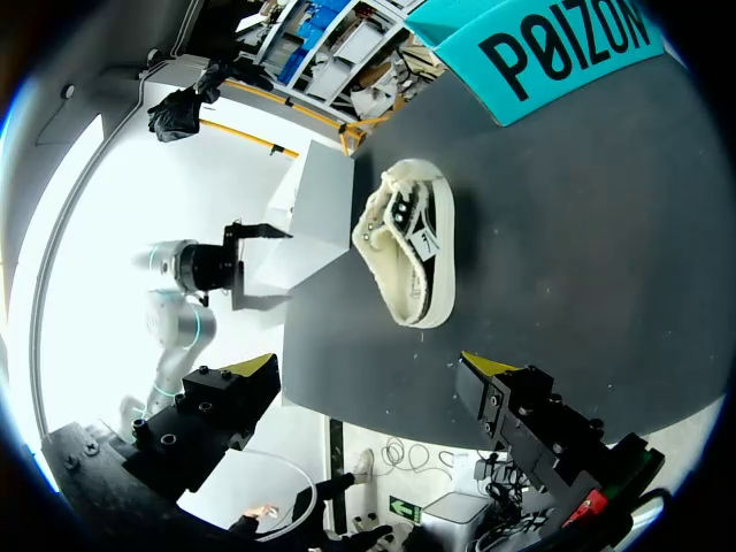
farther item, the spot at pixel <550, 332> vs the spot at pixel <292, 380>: the spot at pixel <292, 380>
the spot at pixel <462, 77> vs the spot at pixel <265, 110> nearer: the spot at pixel <462, 77>
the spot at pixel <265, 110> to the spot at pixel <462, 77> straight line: 215.1 centimeters
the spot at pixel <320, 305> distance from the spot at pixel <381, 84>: 212.3 centimeters
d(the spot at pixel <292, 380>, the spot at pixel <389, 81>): 230.0 centimeters
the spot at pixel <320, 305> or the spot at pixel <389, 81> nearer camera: the spot at pixel <320, 305>
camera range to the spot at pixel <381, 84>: 171.4 centimeters
